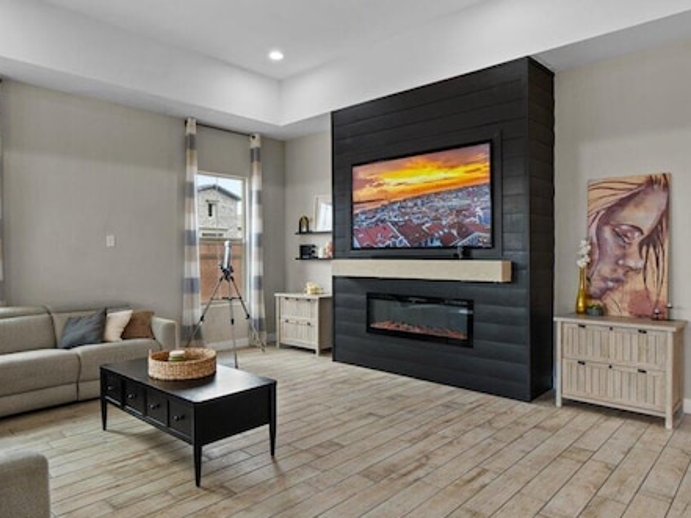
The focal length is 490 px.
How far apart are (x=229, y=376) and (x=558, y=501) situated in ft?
6.88

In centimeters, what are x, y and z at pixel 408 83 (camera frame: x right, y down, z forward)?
(65, -185, 515)

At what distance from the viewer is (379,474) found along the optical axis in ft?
9.57

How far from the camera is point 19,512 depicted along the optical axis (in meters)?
1.57

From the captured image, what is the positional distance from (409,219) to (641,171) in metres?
2.09

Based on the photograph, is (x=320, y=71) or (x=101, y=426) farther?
(x=320, y=71)

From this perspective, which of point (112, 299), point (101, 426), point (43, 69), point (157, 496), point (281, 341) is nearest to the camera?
point (157, 496)

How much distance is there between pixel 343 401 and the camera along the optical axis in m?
4.33

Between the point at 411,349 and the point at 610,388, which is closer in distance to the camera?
the point at 610,388

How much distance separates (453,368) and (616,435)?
5.07 ft

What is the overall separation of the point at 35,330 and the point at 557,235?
5039 millimetres

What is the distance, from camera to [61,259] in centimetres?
504

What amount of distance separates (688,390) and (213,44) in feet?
18.4

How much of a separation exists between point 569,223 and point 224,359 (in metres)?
4.19

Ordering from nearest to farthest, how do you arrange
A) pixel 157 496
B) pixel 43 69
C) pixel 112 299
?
pixel 157 496
pixel 43 69
pixel 112 299

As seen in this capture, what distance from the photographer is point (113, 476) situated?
2847 mm

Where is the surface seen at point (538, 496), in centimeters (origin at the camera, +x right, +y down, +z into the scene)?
(104, 129, 268)

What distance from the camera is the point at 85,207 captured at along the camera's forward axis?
17.2 ft

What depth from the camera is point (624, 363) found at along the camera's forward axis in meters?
3.93

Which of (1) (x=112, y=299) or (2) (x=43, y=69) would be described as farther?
(1) (x=112, y=299)

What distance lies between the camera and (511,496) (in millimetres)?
2675

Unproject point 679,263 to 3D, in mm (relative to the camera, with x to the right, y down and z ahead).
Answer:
(2732, 38, 4130)

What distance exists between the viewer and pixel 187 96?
17.9ft
